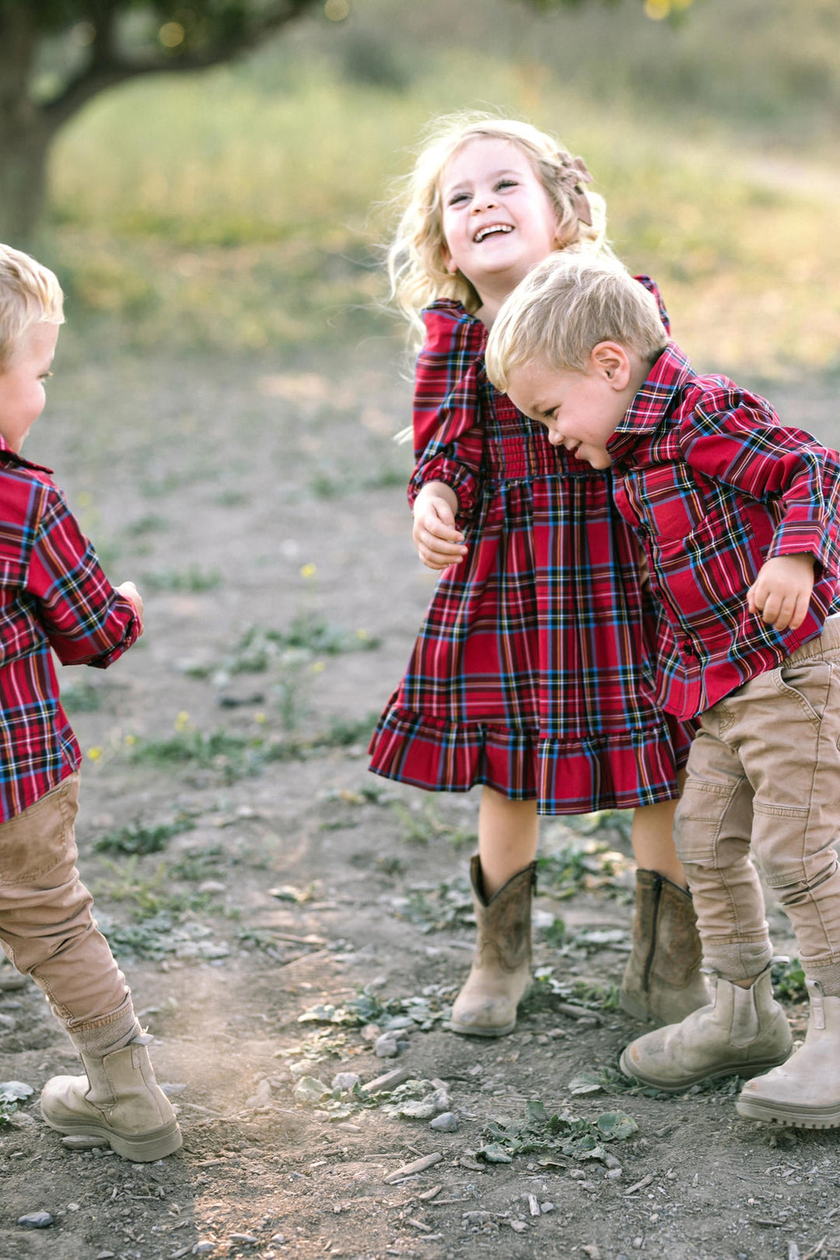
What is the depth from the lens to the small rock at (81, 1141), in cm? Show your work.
Opposite edges: (60, 1142), (108, 1142)
Real span across the line of sight ≈ 8.5 cm
Apparent span = 108 − 60 = 48 px
Focal length ≈ 2540 px
Distance = focal length × real span / apparent span = 2540 × 8.5 / 48 = 449.8 cm
